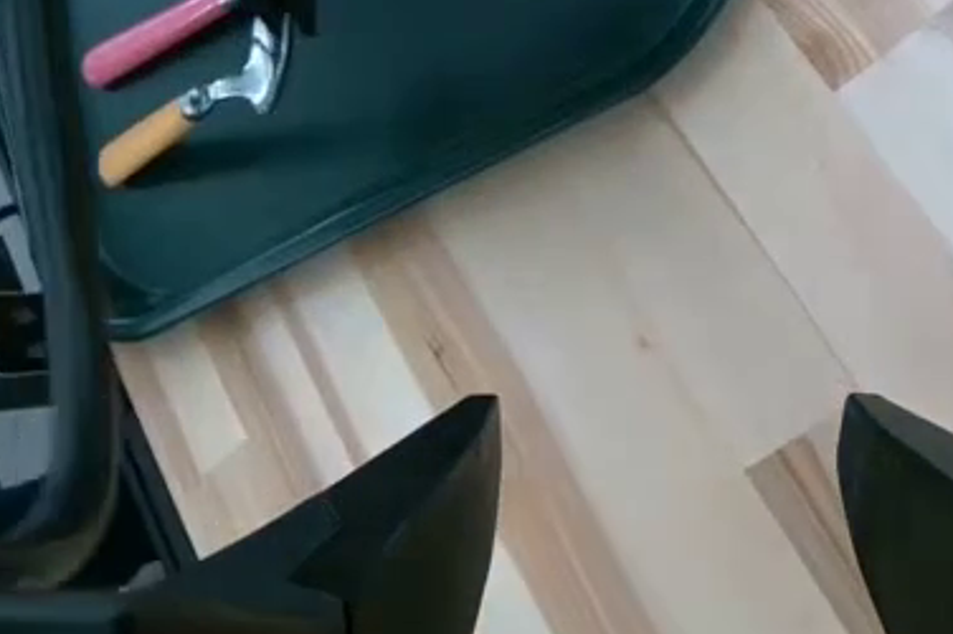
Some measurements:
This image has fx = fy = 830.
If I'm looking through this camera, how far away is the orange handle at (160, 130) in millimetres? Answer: 345 mm
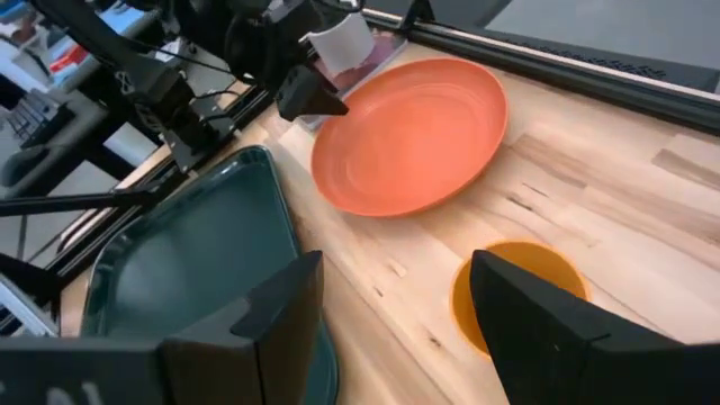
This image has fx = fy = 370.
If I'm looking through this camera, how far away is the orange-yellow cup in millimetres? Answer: 238 mm
